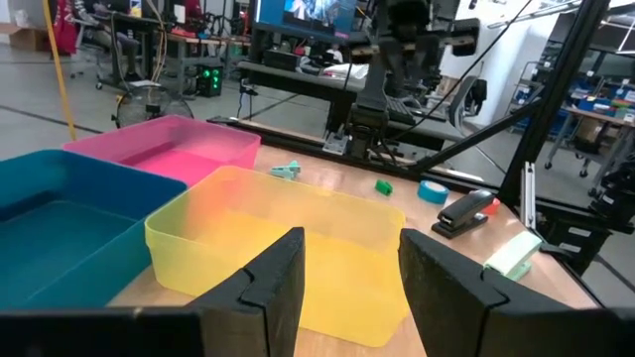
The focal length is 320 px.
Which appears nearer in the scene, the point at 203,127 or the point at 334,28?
the point at 203,127

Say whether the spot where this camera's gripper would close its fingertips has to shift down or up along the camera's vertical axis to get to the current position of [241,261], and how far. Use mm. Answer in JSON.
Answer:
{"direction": "down", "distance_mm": 47}

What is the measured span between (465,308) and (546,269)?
0.542m

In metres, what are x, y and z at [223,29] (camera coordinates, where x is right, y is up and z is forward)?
(-1.437, 2.286, 4.773)

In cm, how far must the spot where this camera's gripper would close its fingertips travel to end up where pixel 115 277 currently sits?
26.0

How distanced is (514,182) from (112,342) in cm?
81.7

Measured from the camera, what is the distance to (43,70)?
435.2cm

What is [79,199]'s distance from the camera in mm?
398

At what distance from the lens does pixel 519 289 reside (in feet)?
0.213

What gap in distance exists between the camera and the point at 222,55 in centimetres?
500.3

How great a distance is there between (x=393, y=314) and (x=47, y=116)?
3.757 m

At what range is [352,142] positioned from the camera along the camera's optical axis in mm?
764

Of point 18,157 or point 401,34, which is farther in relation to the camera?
point 401,34

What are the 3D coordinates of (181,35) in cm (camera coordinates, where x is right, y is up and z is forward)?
(-169.2, 179.3, 388.8)

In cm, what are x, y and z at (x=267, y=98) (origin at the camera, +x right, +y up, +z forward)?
(-80.0, 127.3, 489.6)

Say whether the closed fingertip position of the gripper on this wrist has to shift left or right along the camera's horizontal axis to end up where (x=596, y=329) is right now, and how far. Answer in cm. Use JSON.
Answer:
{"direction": "right", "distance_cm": 2.3}

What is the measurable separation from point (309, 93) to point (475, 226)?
2.249 feet

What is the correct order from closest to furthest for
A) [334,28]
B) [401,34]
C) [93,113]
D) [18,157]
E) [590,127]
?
[18,157], [401,34], [334,28], [93,113], [590,127]

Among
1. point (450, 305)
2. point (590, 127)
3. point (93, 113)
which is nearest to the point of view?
point (450, 305)

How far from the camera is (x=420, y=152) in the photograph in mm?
1055

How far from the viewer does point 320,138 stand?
2.840 feet

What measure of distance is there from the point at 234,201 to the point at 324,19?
1.017 m

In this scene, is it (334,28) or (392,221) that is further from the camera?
(334,28)

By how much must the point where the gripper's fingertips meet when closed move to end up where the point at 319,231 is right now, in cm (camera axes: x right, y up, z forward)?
(-1.0, -5.0, 34.1)

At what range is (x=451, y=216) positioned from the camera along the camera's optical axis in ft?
1.695

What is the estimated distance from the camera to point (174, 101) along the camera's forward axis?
245.7 cm

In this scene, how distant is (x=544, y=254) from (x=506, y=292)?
1.932 ft
